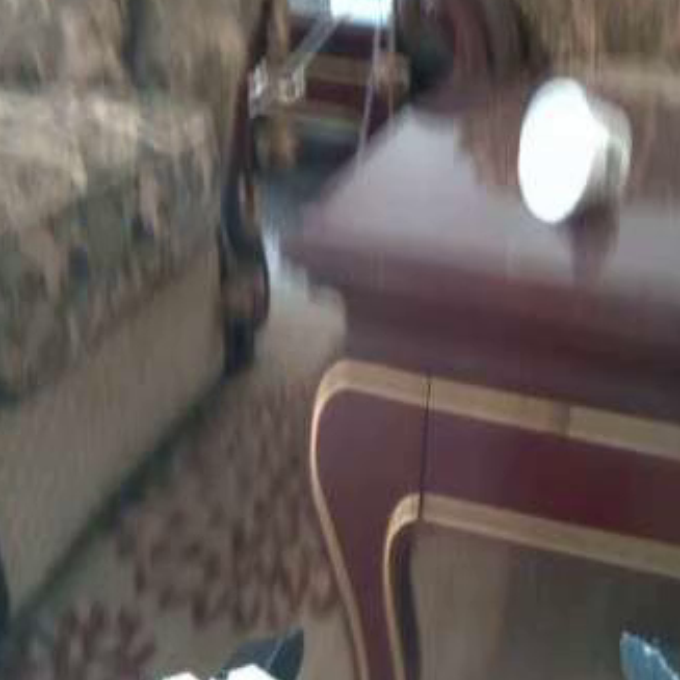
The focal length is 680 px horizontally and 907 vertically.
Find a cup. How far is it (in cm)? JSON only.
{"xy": [570, 148], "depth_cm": 59.3}
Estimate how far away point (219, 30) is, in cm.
116.0
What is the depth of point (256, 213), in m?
1.374
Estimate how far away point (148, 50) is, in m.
1.162
